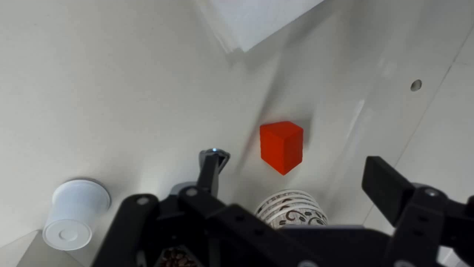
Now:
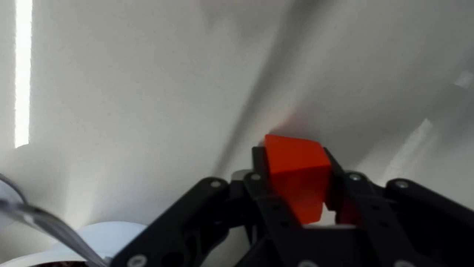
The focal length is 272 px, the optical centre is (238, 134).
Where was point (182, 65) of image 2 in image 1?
[215, 90]
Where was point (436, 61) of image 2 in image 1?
[349, 70]
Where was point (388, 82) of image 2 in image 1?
[327, 84]
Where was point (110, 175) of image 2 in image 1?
[170, 167]
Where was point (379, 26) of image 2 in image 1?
[318, 56]
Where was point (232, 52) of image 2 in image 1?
[243, 80]
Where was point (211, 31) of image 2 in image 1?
[231, 70]
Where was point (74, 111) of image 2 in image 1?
[149, 128]
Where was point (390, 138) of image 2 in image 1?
[333, 115]
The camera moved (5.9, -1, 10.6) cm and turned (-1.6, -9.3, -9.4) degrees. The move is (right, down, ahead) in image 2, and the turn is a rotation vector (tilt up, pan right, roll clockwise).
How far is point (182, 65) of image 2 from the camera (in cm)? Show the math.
In image 1: (215, 90)
Lens distortion: small
Corrected for the turn = (215, 90) rotated by (1.6, 9.3, 9.4) degrees = (267, 83)
Shift in x = 267 − 182 = 85 px
Pixels from centre = 267 − 238 = 29 px
Depth = (focal length × move right − pixels from centre × move ahead) ÷ shift = (272 × 5.9 − 29 × 10.6) ÷ 85 = (1604.8 − 307.4) ÷ 85 = 1297.4 ÷ 85 = 15.3 cm
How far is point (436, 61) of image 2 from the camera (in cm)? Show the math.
In image 1: (349, 70)
Lens distortion: small
Corrected for the turn = (349, 70) rotated by (1.6, 9.3, 9.4) degrees = (416, 81)
Shift in x = 416 − 436 = -20 px
Pixels from centre = 416 − 238 = 178 px
Depth = (focal length × move right − pixels from centre × move ahead) ÷ shift = (272 × 5.9 − 178 × 10.6) ÷ (-20) = (1604.8 − 1886.8) ÷ (-20) = -282 ÷ (-20) = 14.1 cm
